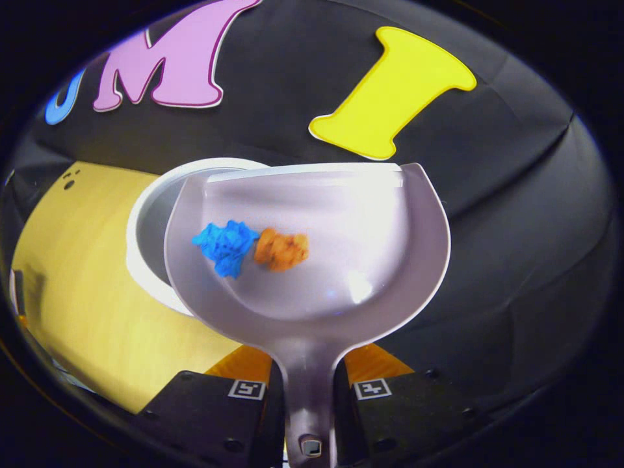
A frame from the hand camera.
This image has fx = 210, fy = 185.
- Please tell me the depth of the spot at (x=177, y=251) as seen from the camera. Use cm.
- 11.5cm or so.
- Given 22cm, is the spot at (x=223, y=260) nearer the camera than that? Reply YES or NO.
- YES
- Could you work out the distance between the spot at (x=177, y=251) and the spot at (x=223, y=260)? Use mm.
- The distance is about 34mm.
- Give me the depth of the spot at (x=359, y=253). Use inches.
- Looks like 5.4in.
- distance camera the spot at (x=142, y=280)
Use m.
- Maybe 0.150m.
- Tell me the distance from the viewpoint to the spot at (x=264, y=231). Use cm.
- About 14.2cm.
